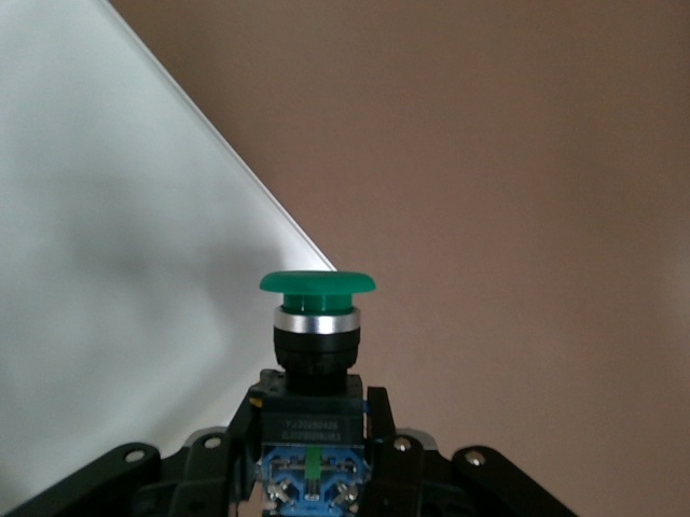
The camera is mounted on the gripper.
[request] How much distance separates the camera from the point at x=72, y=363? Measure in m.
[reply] 0.245 m
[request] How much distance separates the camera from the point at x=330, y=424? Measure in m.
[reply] 0.135 m
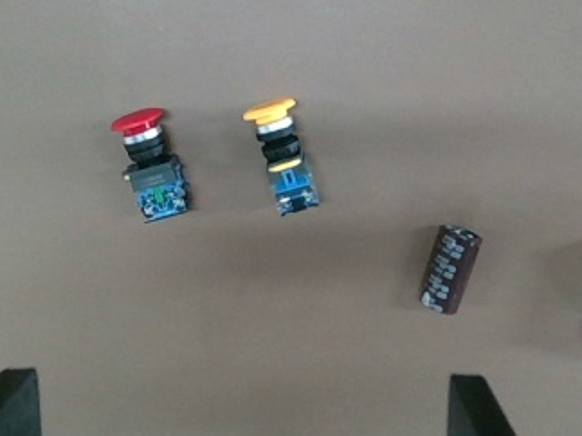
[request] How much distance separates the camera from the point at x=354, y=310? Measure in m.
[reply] 0.555 m
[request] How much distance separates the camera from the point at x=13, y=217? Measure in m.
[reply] 0.533 m
